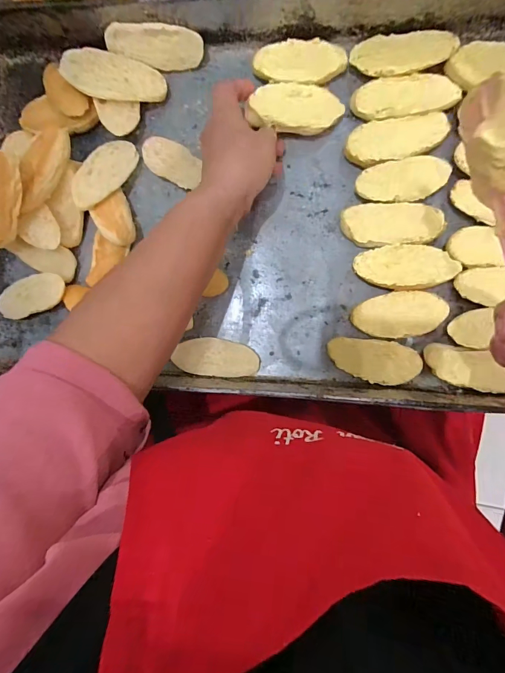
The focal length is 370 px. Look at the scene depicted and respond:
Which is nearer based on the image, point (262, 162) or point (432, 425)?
point (262, 162)

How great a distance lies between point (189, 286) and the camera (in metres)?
0.29

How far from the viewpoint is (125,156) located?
39.7 cm

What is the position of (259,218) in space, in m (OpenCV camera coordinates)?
(0.007, -0.127, 0.394)

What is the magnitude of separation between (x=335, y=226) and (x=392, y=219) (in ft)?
0.18

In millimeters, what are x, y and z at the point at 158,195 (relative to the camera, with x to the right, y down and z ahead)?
(-104, -156, 407)

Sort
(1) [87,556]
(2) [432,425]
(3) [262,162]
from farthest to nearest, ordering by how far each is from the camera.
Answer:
(2) [432,425], (3) [262,162], (1) [87,556]

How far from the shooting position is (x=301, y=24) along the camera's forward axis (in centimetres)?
35.7

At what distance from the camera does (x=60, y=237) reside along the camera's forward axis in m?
0.39

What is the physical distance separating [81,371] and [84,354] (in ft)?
0.04

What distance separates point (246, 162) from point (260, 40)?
0.573 feet

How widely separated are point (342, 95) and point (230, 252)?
19.8 cm

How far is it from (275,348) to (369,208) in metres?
0.17

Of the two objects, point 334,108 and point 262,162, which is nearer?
point 262,162

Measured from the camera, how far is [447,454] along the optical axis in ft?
1.28

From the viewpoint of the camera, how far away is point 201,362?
396 millimetres

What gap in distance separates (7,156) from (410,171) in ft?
1.25

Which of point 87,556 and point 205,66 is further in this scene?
point 205,66

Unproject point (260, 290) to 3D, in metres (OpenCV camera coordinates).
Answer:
(0.009, -0.050, 0.397)

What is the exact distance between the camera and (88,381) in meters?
0.23

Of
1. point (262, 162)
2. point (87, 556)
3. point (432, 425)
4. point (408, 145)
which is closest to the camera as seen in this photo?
point (87, 556)

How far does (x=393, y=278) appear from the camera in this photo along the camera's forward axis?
35.7cm

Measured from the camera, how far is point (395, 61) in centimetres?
35.3
